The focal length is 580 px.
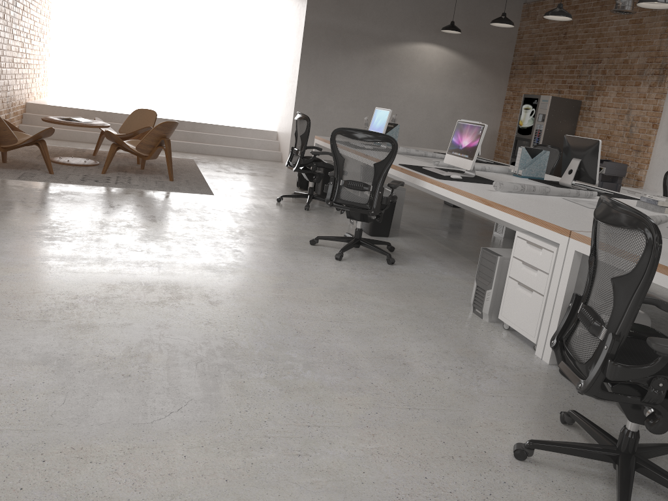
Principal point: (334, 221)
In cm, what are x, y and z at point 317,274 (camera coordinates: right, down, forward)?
(-12, 40, 432)

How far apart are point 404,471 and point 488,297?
1887 mm

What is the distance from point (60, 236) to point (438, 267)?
3057 mm

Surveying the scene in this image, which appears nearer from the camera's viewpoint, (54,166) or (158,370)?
(158,370)

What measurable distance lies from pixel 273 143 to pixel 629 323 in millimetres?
9636

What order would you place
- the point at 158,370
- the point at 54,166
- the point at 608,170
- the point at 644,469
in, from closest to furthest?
the point at 644,469
the point at 158,370
the point at 54,166
the point at 608,170

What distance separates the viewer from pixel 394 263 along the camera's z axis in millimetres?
4948

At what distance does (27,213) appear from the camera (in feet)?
16.0

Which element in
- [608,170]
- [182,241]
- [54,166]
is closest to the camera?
[182,241]

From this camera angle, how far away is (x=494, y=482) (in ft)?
7.02

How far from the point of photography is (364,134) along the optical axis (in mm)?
4671

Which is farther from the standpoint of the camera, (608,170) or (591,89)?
(591,89)

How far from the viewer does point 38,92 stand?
11.0 m

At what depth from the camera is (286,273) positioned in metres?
4.26

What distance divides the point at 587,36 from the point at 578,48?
25cm

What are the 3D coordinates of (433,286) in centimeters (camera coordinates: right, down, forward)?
(76, 50, 443)

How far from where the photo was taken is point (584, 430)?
2.60 meters

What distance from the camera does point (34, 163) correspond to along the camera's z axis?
7.21 meters

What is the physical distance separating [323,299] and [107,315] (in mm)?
1347

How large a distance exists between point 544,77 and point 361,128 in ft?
11.2

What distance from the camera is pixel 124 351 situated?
2.73 metres

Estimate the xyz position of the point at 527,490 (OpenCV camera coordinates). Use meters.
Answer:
(0.71, 0.99, 2.11)

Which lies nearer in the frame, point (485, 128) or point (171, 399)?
point (171, 399)
